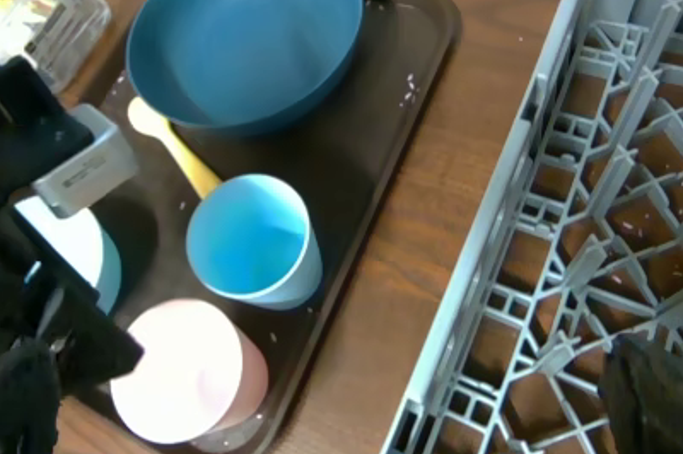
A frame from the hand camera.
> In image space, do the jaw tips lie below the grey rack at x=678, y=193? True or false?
True.
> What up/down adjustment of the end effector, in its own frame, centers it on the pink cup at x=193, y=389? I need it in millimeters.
You'd move 155 millimeters down.
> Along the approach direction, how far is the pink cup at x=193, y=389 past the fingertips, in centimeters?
Something like 15.3 centimeters.
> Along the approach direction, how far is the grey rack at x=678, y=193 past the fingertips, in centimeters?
Something like 24.9 centimeters.
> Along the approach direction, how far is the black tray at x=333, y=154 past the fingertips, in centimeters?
Something like 33.3 centimeters.
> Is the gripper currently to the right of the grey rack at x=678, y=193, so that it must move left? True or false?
false
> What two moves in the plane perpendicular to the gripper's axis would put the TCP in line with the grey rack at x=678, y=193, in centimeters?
Move 22.9 centimeters right and 8.1 centimeters down.
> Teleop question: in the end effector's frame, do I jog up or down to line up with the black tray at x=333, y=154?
Go down.
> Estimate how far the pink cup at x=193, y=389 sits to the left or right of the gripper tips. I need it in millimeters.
69 millimeters left or so.
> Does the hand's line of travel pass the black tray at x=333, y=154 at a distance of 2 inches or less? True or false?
false
